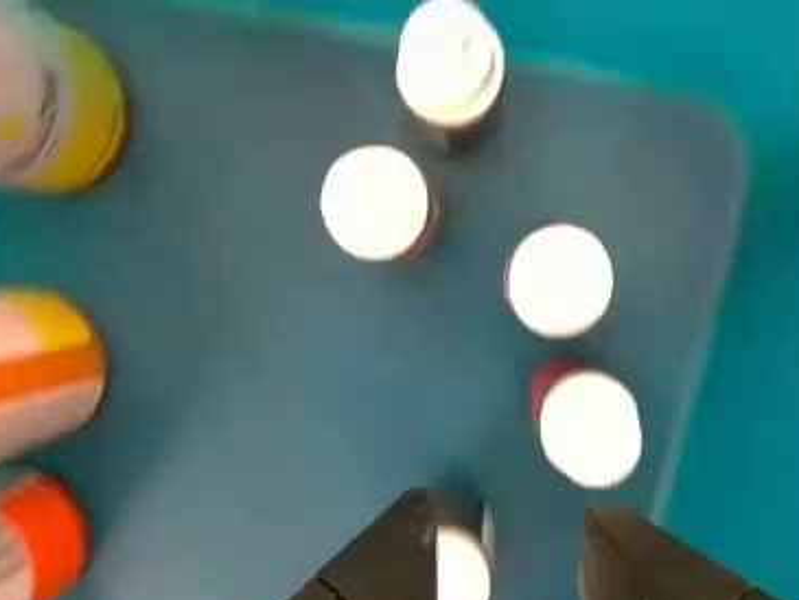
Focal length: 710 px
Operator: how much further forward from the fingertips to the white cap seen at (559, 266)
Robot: 2.3cm
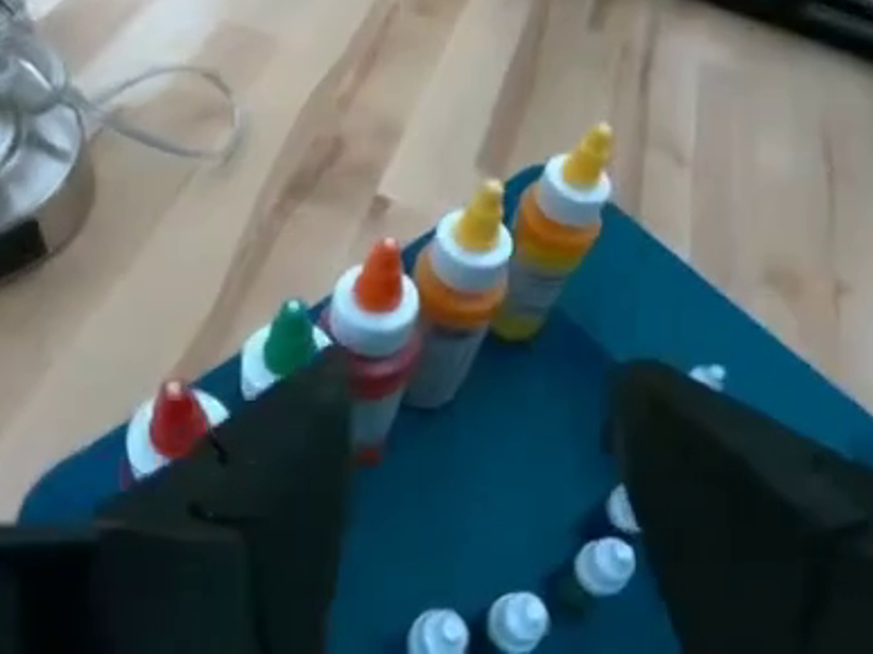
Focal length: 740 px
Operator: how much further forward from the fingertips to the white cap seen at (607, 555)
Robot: 10.6cm
